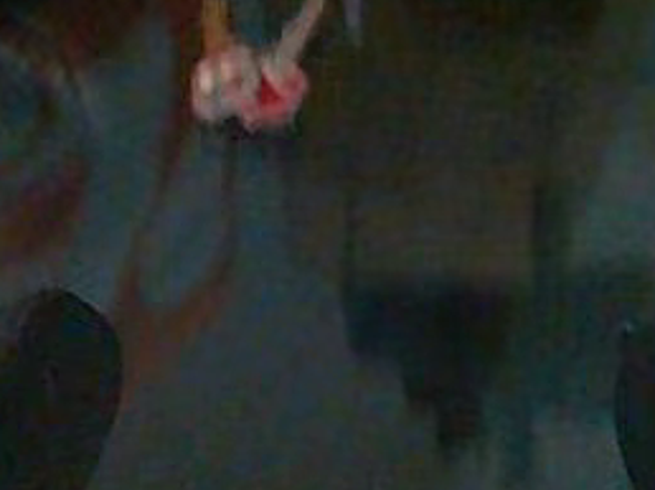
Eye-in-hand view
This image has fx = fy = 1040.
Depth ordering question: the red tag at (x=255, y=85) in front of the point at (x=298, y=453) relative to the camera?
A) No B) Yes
A)
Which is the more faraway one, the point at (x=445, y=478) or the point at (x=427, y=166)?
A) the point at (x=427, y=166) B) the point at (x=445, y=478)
A)
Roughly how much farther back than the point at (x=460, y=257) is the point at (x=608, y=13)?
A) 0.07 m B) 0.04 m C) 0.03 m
B)
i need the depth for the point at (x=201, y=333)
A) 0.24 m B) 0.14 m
A)
